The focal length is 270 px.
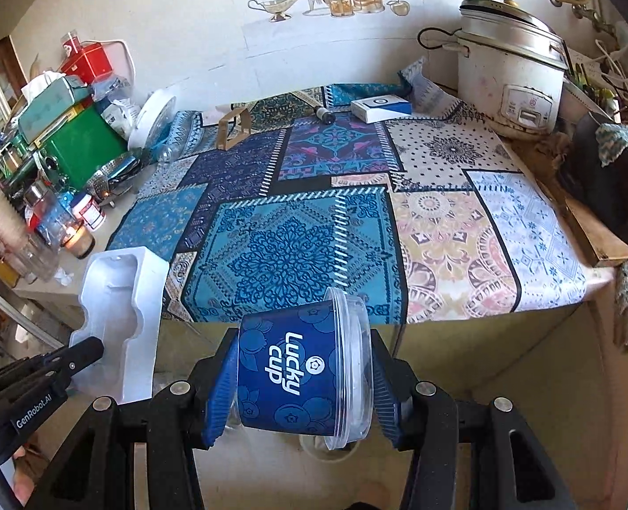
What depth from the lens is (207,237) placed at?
0.353 metres

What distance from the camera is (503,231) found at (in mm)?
272

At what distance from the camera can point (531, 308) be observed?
228 mm

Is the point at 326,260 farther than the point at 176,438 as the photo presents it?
Yes

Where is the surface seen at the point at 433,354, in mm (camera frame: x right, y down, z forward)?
(207, 168, 413)

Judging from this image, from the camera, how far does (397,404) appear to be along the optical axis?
0.066m

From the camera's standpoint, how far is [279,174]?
418mm

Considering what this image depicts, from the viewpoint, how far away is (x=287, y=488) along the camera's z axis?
2.195ft

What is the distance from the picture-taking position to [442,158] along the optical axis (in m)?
0.383

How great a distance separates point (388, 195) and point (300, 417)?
310 millimetres

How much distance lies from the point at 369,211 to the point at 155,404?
30.8 centimetres

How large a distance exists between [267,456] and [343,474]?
27.5 centimetres

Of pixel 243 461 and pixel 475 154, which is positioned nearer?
pixel 475 154

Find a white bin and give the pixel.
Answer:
[329, 449]

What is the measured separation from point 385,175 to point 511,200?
0.631 feet

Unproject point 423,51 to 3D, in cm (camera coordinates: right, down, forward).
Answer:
(26.6, -48.6, 46.9)

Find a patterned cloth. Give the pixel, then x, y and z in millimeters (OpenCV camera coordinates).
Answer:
[307,241], at (-7, -15, 315)

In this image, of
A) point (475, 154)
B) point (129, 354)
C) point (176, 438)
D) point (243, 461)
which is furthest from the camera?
point (243, 461)

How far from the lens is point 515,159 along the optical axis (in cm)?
36.3
